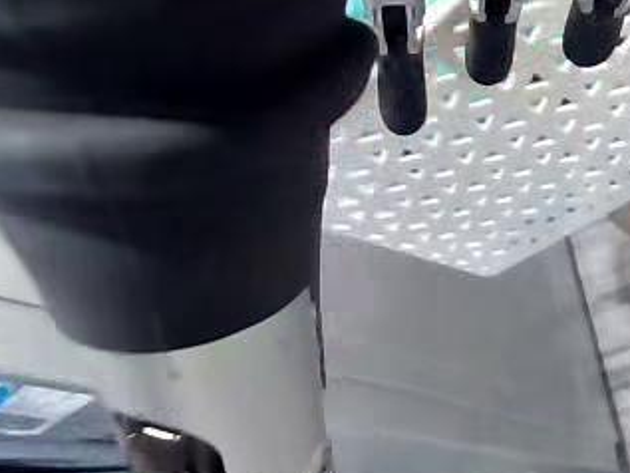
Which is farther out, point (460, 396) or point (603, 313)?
Point (603, 313)

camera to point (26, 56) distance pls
5 cm

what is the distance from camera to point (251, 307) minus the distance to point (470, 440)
-37 cm

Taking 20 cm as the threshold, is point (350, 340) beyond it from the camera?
Yes

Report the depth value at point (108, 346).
7 cm

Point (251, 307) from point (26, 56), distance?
3 cm

